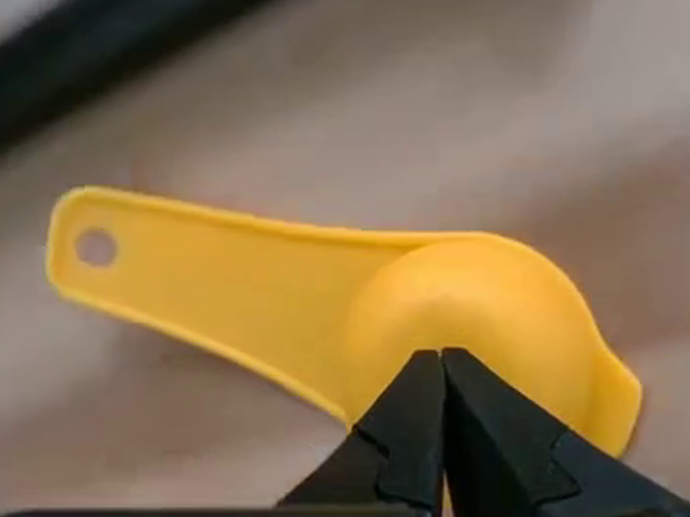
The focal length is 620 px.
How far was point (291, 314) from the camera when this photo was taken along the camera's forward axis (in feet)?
0.411

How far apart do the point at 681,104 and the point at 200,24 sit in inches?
3.75

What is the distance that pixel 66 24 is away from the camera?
0.146m

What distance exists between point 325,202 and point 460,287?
0.034m

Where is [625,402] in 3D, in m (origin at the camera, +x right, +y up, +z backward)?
(0.049, -0.025, -0.104)

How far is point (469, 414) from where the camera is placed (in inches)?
3.15

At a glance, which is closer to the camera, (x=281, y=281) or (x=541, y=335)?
(x=541, y=335)

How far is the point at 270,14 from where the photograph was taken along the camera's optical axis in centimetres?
12.8

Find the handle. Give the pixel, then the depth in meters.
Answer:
[177, 260], 0.133 meters

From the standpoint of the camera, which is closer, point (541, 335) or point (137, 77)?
point (541, 335)

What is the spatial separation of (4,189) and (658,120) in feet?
0.478

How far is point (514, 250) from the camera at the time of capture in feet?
0.360

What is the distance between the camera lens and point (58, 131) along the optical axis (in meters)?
0.150

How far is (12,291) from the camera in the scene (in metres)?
0.158

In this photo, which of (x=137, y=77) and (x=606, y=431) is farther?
(x=137, y=77)

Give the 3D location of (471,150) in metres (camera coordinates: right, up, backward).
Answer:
(0.024, 0.020, -0.115)

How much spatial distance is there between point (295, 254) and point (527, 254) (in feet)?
0.147

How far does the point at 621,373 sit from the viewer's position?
0.343 ft
